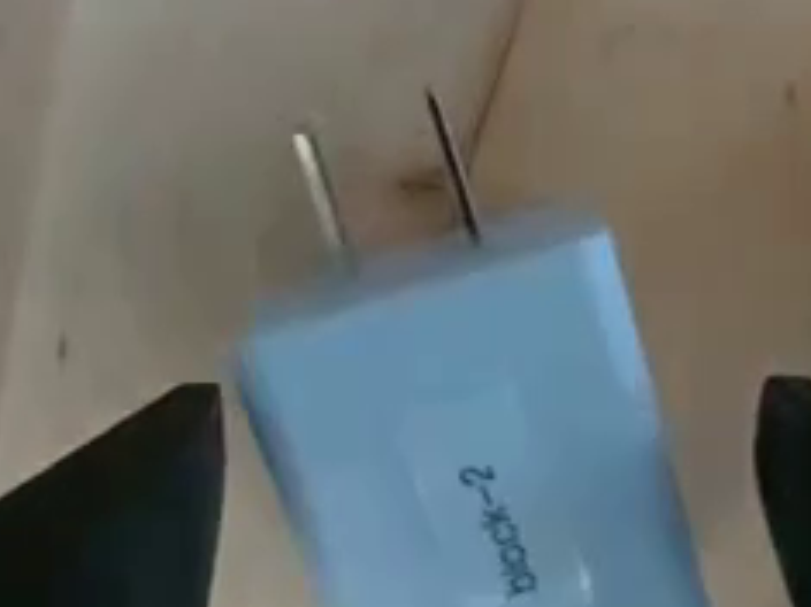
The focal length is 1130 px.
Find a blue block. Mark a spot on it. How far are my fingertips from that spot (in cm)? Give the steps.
Where the fingertips would meet: pixel (516, 438), depth ≈ 10.9 cm
Blue block: pixel (440, 377), depth ≈ 10.0 cm
Forward = object depth − fingertip depth = 10.0 − 10.9 = -0.9 cm
Right of the fingertips ≈ -0.8 cm
Down from the fingertips ≈ -0.7 cm
Straight-line distance = √(forward² + right² + down²) = √((-0.9)² + (-0.8)² + (-0.7)²) = 1.4 cm
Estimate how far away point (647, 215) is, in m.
0.119
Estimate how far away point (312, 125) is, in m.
0.119
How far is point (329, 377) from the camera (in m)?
0.100
